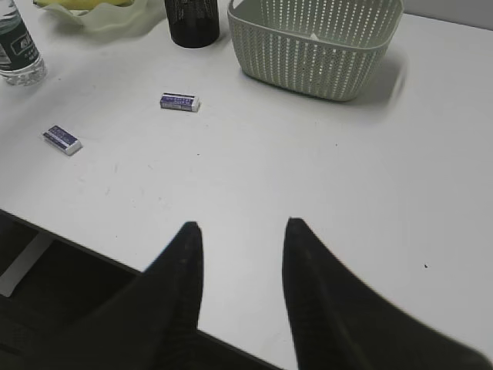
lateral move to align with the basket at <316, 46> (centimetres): 8.8 to the right
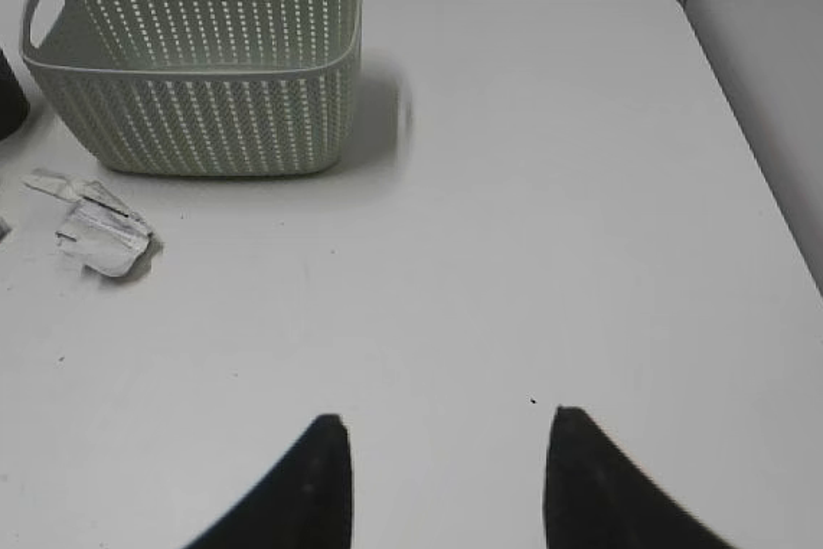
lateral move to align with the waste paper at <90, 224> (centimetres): 21.7 to the left
